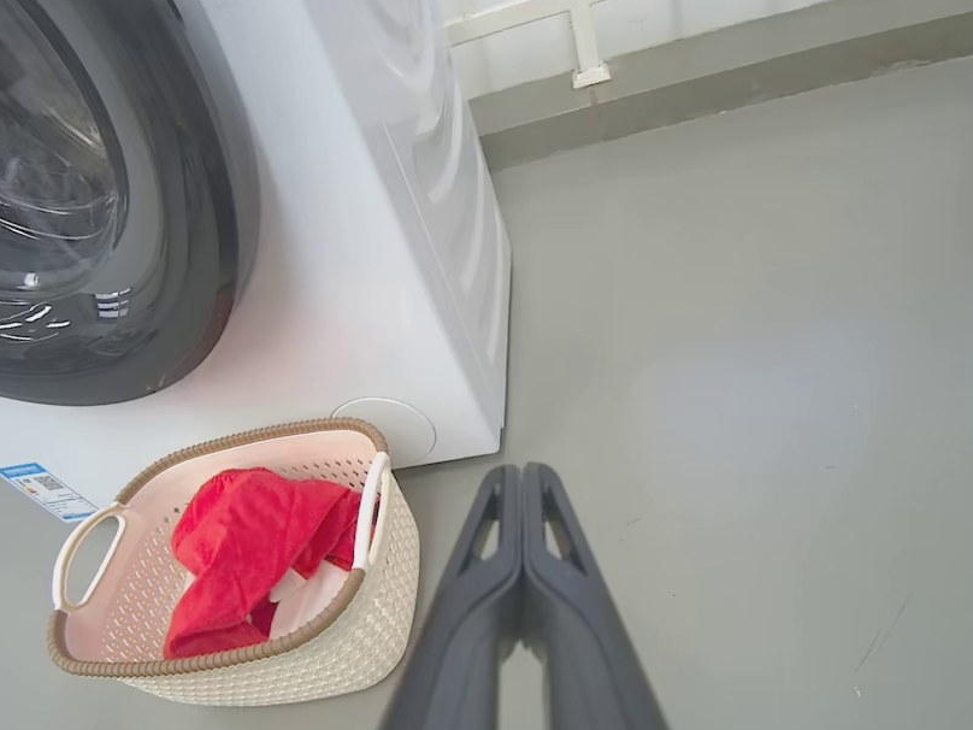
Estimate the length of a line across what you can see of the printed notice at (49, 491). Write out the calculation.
Real span ≈ 9.9 cm
Endpoints: (13, 465), (84, 517)
Span in pixels = √((84 - 13)² + (517 - 465)²) = 88 px
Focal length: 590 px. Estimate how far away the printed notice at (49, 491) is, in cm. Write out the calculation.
Distance = focal length × real span / span in pixels = 590 × 9.9 / 88 = 66.4 cm
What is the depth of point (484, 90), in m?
1.15
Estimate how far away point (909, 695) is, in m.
0.35
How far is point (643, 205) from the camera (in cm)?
89.5
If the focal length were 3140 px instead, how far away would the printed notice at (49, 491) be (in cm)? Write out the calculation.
Distance = focal length × real span / span in pixels = 3140 × 9.9 / 88 = 353.2 cm
